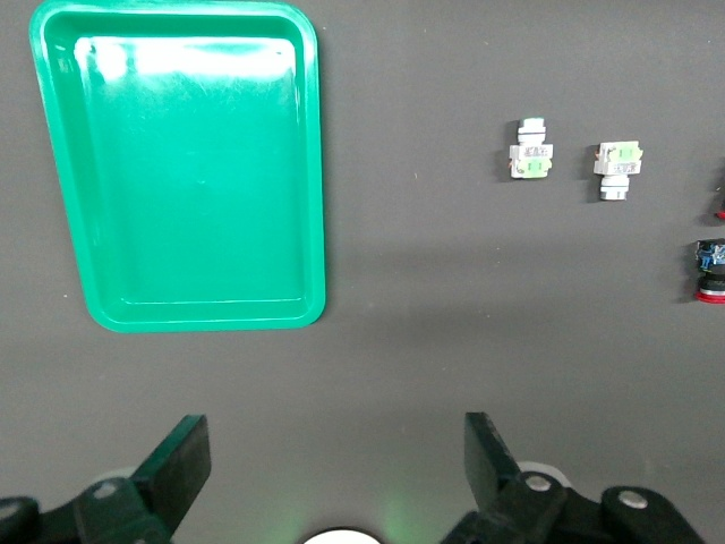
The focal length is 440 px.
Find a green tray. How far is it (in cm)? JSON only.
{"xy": [182, 170], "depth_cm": 47.3}
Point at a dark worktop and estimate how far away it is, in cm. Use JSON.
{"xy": [431, 329], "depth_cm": 54.9}
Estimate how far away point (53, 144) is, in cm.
43.3
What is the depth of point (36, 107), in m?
0.447
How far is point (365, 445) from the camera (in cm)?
59.7
